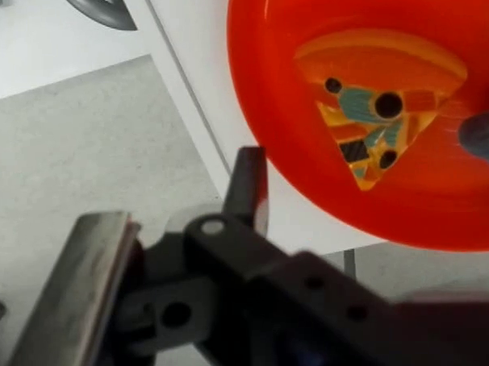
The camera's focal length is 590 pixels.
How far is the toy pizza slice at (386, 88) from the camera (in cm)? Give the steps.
Real span ≈ 5.6 cm
Endpoints: (325, 122), (451, 53)
Span in pixels = √((451 - 325)² + (122 - 53)²) = 144 px
Distance = focal length · real span / span in pixels = 590 · 5.6 / 144 = 22.9 cm
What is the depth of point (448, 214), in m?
0.256
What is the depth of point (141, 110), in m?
1.265
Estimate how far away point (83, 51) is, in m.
0.690
